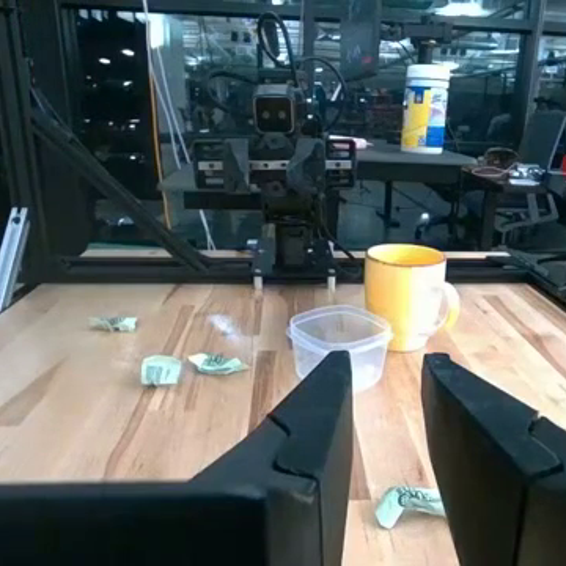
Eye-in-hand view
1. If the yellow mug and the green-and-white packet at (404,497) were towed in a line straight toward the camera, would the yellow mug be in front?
no
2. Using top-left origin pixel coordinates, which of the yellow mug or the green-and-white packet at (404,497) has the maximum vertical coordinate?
the green-and-white packet
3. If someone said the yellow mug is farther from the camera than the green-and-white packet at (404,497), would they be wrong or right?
right
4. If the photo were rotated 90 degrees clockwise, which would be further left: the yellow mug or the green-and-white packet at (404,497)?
the green-and-white packet
